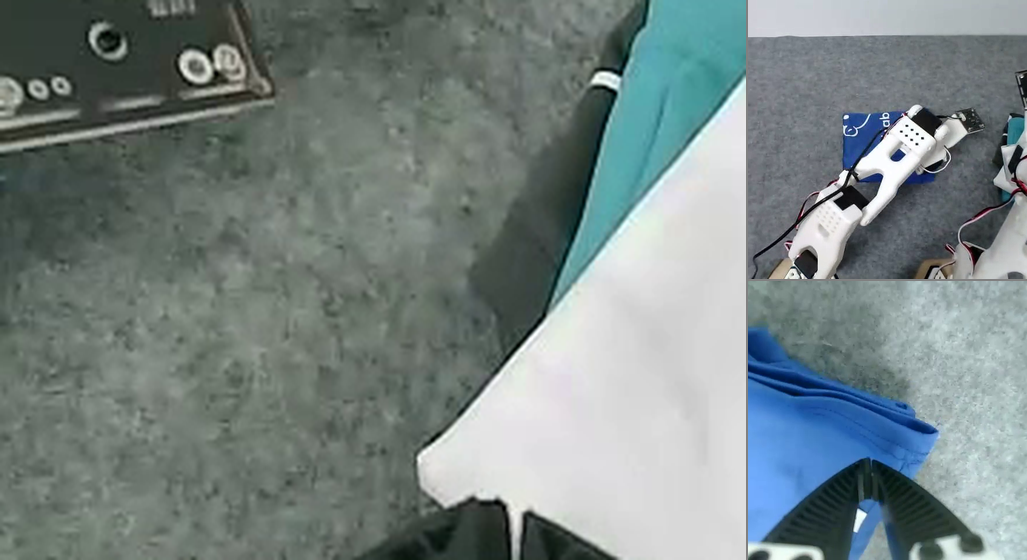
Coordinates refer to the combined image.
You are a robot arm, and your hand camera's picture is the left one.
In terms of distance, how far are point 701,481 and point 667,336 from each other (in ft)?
0.111

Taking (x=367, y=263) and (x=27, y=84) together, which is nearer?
(x=27, y=84)

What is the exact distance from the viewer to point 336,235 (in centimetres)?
32.7

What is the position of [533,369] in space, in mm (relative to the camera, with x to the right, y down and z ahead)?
(35, 20, 285)

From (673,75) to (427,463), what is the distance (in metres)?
0.113

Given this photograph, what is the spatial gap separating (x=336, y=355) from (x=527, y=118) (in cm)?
8.1

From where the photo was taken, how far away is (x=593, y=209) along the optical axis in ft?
1.010

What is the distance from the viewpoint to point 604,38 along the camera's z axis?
34.7 cm

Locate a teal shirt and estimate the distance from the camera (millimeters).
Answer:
[644,101], 312 millimeters

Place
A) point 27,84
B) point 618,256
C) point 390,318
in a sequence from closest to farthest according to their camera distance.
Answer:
point 27,84 → point 618,256 → point 390,318

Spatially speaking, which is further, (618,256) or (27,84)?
(618,256)

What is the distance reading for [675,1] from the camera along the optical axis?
322 millimetres

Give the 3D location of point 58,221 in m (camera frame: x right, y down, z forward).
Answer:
(-0.072, -0.013, 0.318)

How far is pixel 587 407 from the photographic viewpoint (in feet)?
0.927

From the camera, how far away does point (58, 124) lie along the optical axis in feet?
0.515

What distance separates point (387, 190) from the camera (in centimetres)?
33.0

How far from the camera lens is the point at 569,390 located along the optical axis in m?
0.283

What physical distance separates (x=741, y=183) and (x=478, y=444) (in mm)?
85
